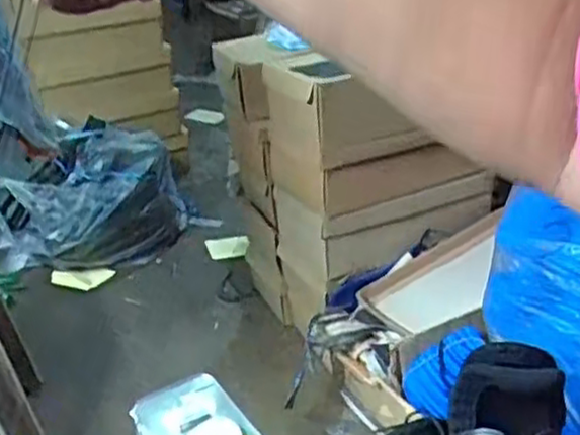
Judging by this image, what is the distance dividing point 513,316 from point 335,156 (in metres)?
0.331

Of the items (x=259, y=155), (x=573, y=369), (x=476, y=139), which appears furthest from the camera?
(x=259, y=155)

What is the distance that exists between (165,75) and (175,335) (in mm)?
724

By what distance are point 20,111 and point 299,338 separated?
641 mm

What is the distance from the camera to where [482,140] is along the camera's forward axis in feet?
1.118

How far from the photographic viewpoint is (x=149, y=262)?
156.7 cm

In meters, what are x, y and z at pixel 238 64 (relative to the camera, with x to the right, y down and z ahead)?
(-0.081, -0.240, 1.136)

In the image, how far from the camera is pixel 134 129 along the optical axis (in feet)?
5.303

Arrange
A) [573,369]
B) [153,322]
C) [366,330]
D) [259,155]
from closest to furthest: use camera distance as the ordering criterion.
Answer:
[573,369] → [366,330] → [259,155] → [153,322]

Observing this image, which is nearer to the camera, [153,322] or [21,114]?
[21,114]

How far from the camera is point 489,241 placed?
119.7 centimetres

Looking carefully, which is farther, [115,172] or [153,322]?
[115,172]

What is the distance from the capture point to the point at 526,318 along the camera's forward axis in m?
0.826

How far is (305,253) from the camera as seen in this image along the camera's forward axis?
1.165 metres

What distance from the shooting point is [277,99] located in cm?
112.4

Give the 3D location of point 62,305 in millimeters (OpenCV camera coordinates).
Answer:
(-471, 181, 1498)

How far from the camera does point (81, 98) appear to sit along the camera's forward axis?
1834 millimetres

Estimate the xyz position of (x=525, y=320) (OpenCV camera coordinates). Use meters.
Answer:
(0.267, 0.116, 0.830)

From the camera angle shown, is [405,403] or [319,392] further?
[319,392]

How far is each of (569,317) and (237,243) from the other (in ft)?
2.960

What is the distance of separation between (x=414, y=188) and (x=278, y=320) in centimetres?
43.2

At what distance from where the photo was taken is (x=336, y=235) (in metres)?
1.098

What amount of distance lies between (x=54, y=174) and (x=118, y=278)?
0.871 ft
